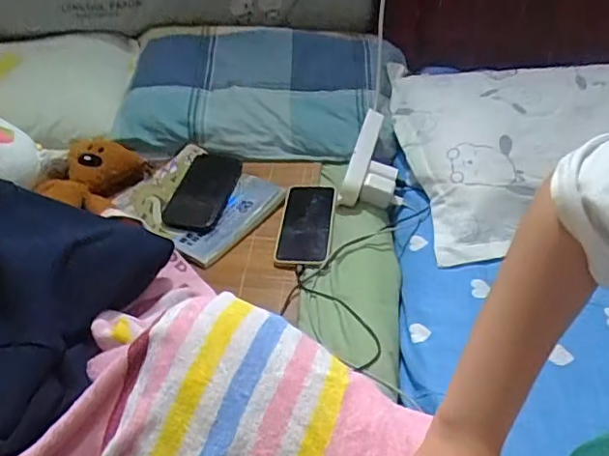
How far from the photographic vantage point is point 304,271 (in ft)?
2.506

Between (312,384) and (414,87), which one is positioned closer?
(312,384)

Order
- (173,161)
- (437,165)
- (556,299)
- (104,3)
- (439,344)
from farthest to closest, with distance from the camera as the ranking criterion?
(104,3), (173,161), (437,165), (439,344), (556,299)

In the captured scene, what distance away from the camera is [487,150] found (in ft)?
2.716

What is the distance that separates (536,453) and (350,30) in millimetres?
822

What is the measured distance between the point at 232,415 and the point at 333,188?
506 mm

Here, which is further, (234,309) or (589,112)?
(589,112)

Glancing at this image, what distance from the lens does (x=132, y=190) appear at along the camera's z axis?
2.864 ft

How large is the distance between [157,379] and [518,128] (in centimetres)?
69.3

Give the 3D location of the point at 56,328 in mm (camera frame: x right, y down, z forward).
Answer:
(-279, 114, 622)

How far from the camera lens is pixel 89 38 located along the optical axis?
1113 millimetres

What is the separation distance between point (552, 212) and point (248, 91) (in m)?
0.691

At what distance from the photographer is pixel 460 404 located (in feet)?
1.324

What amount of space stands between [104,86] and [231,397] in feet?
2.905

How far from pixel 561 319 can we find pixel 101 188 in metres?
0.701

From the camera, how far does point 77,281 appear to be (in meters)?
0.663

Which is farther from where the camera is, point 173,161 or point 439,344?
point 173,161

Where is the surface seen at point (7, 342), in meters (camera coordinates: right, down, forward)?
(-0.304, 0.117, 0.565)

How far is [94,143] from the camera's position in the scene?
2.959 feet

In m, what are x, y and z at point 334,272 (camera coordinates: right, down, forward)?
(0.041, 0.061, 0.748)

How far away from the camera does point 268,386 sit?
1.396ft

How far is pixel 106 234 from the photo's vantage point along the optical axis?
697 millimetres

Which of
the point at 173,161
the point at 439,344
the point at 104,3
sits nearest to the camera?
the point at 439,344
